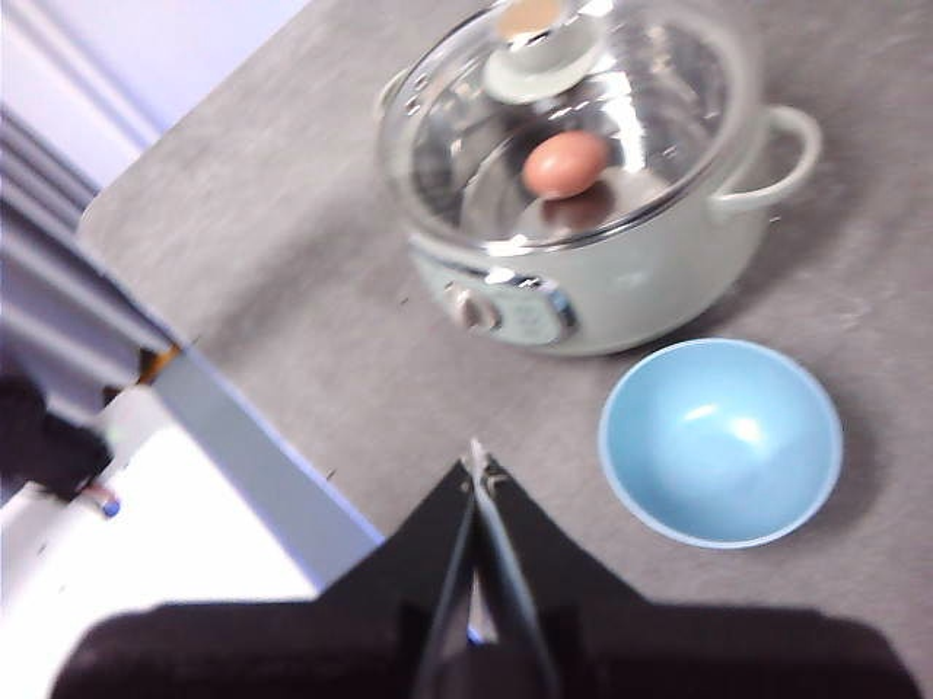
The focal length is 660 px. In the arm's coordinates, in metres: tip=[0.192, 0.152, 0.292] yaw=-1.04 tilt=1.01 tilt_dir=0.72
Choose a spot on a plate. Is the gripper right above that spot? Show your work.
Plate: pixel (722, 441)
Where the gripper would land: (621, 685)
Offset right in the picture ~ 0.077 m
Offset up in the picture ~ 0.124 m
Picture right, in the arm's axes = (cos(yaw), sin(yaw)) = (cos(-1.04), sin(-1.04)) = (0.506, -0.862)
Picture up, in the arm's axes = (-sin(yaw), cos(yaw)) = (0.862, 0.506)
Move = offset right * picture right + offset up * picture up = 0.077 * (0.506, -0.862) + 0.124 * (0.862, 0.506) = (0.146, -0.004) m
Target = tip + move = (0.192, 0.152) + (0.146, -0.004) = (0.338, 0.148) m
Length of the move = sqrt(0.146**2 + (-0.004)**2) = 0.146 m
Lined up (within 0.02 m)? 0.146 >= 0.02, so no
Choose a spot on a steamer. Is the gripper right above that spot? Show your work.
Steamer: pixel (613, 278)
Where the gripper would land: (621, 685)
Offset right in the picture ~ 0.030 m
Offset up in the picture ~ 0.186 m
Picture right, in the arm's axes = (cos(yaw), sin(yaw)) = (cos(-1.04), sin(-1.04)) = (0.506, -0.862)
Picture up, in the arm's axes = (-sin(yaw), cos(yaw)) = (0.862, 0.506)
Move = offset right * picture right + offset up * picture up = 0.030 * (0.506, -0.862) + 0.186 * (0.862, 0.506) = (0.176, 0.068) m
Target = tip + move = (0.192, 0.152) + (0.176, 0.068) = (0.368, 0.220) m
Length of the move = sqrt(0.176**2 + 0.068**2) = 0.189 m
Lined up (within 0.02 m)? 0.189 >= 0.02, so no
